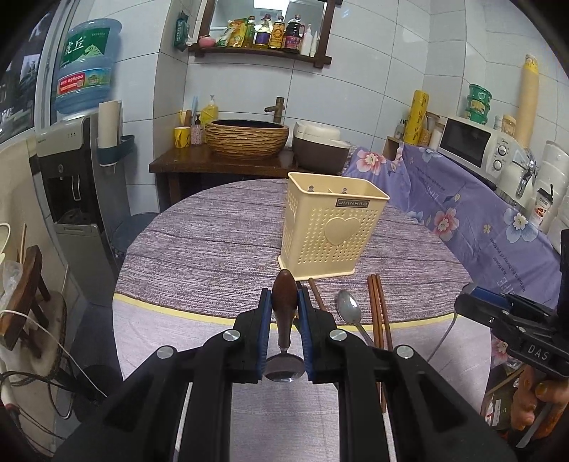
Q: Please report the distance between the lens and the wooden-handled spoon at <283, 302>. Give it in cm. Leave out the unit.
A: 11.5
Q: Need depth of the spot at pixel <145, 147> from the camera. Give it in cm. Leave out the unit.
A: 72.9
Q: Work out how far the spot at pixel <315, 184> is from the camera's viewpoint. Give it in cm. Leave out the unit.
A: 32.2
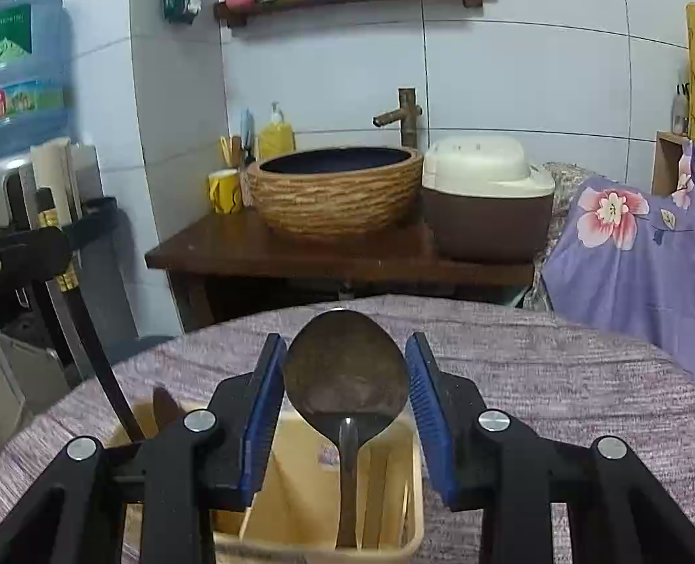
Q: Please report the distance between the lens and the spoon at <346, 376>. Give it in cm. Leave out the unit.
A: 10.9
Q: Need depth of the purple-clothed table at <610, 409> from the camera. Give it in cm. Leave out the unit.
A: 32.4
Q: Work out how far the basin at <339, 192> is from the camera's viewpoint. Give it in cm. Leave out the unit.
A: 70.2
